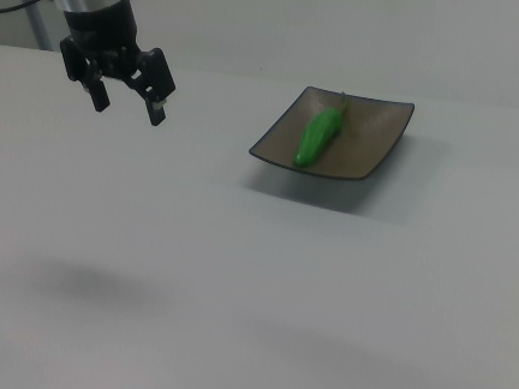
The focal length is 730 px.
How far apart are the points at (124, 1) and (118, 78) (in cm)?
10.0
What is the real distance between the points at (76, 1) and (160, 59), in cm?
11.7
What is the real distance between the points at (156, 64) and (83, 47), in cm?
8.5
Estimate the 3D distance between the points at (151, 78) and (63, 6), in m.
0.127
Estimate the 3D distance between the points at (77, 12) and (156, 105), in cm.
14.3
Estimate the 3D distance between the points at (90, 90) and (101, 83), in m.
0.019
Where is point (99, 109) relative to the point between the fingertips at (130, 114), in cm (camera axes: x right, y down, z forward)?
-4.3, -0.6, 1.1
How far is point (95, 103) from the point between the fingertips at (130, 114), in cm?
4.8
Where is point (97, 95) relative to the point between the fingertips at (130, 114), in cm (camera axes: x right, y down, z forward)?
-4.3, -2.5, 0.4
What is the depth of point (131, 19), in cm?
85.4
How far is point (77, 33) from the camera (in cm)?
83.4
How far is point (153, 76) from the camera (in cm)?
85.1
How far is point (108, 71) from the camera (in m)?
0.889
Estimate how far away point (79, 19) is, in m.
0.818
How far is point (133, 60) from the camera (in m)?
0.860
